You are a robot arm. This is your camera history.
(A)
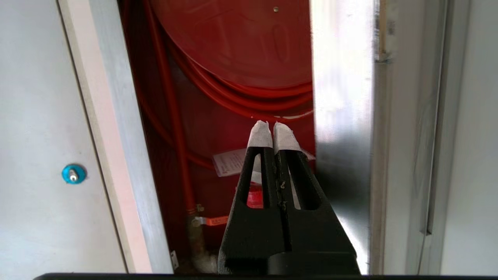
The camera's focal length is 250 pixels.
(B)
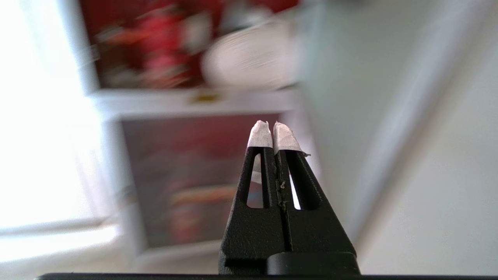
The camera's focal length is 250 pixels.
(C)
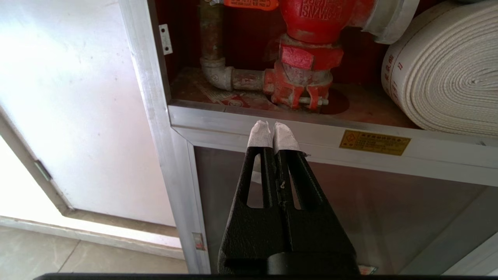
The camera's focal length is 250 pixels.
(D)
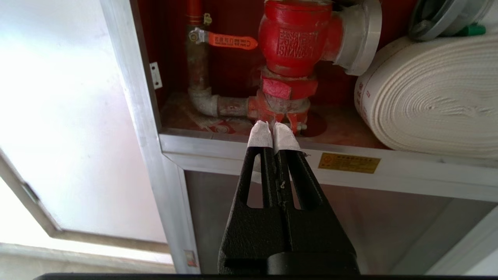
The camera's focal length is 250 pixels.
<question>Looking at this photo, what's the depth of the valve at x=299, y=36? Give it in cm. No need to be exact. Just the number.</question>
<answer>34</answer>
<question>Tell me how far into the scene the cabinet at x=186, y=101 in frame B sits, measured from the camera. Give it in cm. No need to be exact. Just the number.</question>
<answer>77</answer>
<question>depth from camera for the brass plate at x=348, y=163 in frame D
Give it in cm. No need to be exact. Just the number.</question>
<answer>41</answer>
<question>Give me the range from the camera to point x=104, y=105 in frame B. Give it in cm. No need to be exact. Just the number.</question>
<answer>72</answer>
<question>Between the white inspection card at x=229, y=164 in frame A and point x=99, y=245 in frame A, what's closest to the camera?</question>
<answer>white inspection card at x=229, y=164 in frame A</answer>
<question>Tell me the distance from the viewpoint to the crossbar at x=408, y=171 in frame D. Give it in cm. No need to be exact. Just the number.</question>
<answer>41</answer>
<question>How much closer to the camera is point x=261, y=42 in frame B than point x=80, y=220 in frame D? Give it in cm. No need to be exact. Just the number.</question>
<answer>29</answer>
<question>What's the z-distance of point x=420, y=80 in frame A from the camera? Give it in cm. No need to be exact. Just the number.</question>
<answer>52</answer>
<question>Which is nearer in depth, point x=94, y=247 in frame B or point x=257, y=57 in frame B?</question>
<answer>point x=257, y=57 in frame B</answer>
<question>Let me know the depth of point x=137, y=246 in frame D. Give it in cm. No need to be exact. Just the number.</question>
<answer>109</answer>
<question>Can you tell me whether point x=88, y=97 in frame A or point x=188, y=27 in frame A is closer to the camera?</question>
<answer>point x=188, y=27 in frame A</answer>
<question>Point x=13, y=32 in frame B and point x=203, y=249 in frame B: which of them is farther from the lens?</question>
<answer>point x=203, y=249 in frame B</answer>
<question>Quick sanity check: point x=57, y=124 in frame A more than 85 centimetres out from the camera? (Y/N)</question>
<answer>N</answer>
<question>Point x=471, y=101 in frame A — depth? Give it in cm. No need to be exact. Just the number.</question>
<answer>51</answer>
